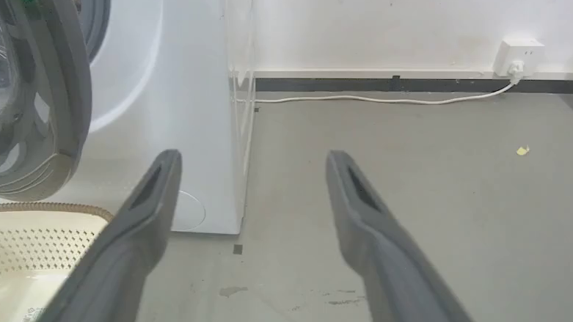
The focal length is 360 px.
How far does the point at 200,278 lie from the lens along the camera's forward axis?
0.609 m

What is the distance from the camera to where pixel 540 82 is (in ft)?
3.459

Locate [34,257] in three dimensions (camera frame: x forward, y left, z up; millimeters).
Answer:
(566, 427, -165)

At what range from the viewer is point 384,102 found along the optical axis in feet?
3.388

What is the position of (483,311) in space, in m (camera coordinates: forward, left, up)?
(0.593, -0.302, -0.231)

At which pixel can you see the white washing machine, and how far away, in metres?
[188, 61], 0.414 metres

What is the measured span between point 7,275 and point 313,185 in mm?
593

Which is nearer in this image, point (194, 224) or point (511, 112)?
point (194, 224)

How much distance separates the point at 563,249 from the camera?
2.254 feet

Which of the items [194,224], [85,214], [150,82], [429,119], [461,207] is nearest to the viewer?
[150,82]

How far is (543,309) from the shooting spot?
601mm

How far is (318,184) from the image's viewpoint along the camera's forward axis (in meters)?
0.787

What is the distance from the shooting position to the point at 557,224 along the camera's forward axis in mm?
729

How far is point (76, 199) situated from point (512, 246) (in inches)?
30.34

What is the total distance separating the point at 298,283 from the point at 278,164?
293mm

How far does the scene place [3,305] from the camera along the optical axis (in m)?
0.538

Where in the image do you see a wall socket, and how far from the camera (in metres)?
[519, 56], 0.980 metres

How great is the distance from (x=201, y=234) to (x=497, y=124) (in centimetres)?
78.8
